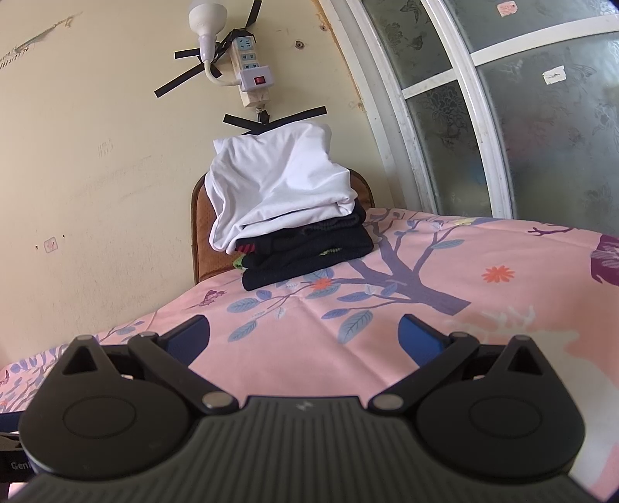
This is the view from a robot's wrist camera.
Measured point to point, the white cotton garment at (279, 186) and the point at (321, 17) are 520 mm apart.
The segment joining the pink floral bedsheet at (484, 329) and the white power strip at (250, 74) has a length of 541 mm.
The direct distance between the point at (129, 240) and the point at (260, 321) works out to 351 mm.
Measured in 3D, the distance from the point at (377, 33) to the point at (301, 252) is 559 mm.
Of the point at (260, 321) and the point at (129, 240), the shallower in depth is the point at (260, 321).
The point at (363, 260) is at a depth of 373 mm.
The image puts the white cotton garment at (279, 186) at a depth of 449 mm.
